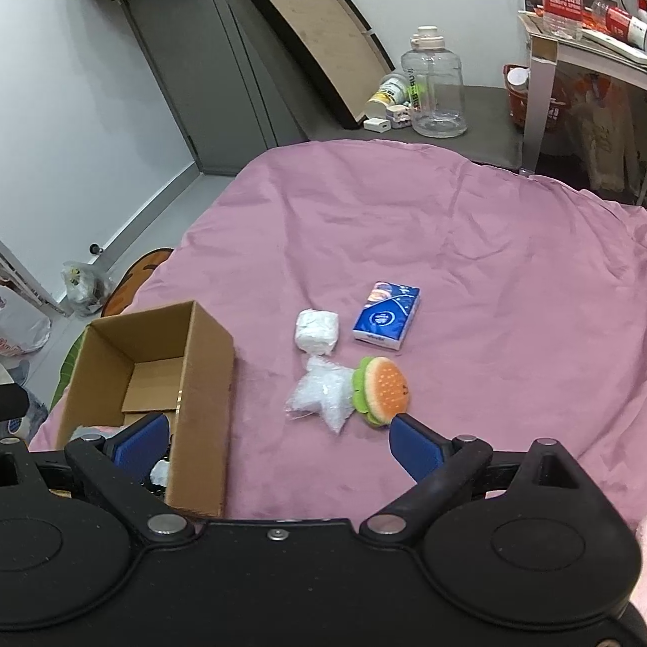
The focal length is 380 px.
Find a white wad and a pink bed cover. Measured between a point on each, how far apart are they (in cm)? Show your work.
White wad: pixel (315, 331), depth ≈ 36.6 cm
Pink bed cover: pixel (492, 257), depth ≈ 38.1 cm
Offset across the image ≈ 22.9 cm
Depth offset = 38.1 - 36.6 = 1.5 cm
Total distance = √(offset across the image² + depth offset²) = √(22.9² + 1.5²) = 22.9 cm
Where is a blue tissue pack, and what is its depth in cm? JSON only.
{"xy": [387, 316], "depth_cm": 36.2}
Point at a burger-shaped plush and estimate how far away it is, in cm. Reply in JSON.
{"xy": [384, 391], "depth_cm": 29.5}
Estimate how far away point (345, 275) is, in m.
0.431
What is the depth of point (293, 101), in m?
0.664
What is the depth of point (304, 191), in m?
0.536
